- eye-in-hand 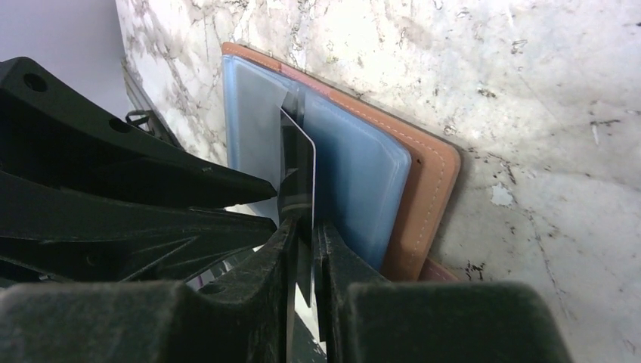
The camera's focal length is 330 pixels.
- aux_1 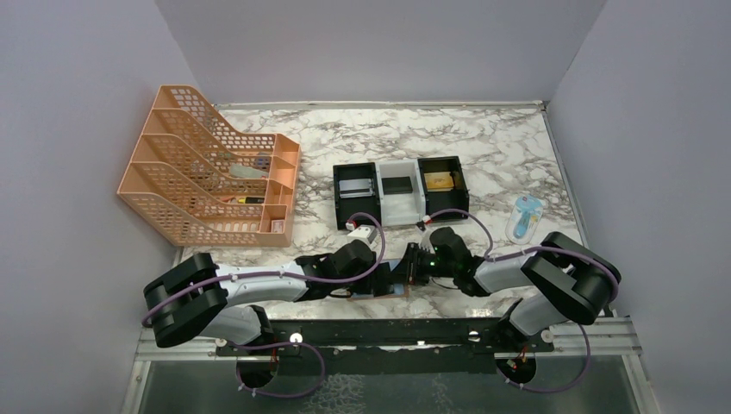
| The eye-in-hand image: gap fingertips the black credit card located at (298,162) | 3 cm. |
